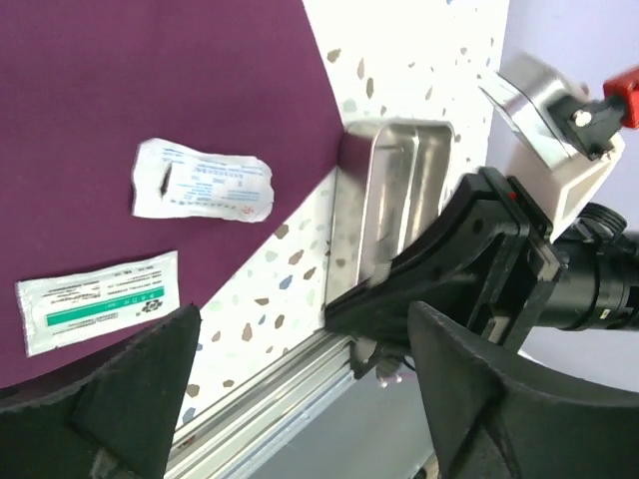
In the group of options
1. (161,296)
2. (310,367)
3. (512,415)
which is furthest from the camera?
(310,367)

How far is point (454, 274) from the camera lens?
19.0 cm

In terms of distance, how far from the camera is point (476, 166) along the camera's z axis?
2.095 ft

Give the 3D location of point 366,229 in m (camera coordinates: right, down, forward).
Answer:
(0.047, -0.016, 0.453)

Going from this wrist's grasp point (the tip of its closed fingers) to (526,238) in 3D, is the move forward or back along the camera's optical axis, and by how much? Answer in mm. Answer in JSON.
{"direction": "forward", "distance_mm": 24}

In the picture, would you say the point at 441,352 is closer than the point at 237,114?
Yes

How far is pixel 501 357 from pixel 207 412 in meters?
0.335

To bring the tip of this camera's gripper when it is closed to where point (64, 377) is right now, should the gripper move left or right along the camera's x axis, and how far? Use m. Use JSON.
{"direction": "left", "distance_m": 0.046}

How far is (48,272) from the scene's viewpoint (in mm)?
224

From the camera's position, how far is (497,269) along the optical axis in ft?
0.598

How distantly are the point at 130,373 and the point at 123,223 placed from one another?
18.1cm

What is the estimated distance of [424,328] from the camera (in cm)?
12.5

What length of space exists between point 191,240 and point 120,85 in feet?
0.368

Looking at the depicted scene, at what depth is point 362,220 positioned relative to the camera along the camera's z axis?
367 millimetres

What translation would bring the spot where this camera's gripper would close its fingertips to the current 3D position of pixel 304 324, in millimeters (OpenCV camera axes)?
(-16, 65, 277)

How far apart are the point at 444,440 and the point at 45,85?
9.52 inches

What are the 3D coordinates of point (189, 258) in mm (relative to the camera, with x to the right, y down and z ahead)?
(-102, 12, 290)

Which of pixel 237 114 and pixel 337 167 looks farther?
pixel 337 167

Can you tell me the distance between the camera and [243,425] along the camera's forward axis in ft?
1.315

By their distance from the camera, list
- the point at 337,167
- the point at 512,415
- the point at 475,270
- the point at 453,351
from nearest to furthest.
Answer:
the point at 512,415
the point at 453,351
the point at 475,270
the point at 337,167

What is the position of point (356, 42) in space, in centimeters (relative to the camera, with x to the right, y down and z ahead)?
(2.8, -18.4, 35.5)

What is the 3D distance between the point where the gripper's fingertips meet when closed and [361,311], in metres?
0.082

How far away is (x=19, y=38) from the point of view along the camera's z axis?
186 millimetres

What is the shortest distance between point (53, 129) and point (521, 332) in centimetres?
26.6

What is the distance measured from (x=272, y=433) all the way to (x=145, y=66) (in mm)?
386

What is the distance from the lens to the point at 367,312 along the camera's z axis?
22.3 centimetres

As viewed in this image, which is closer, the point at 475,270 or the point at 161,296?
the point at 475,270
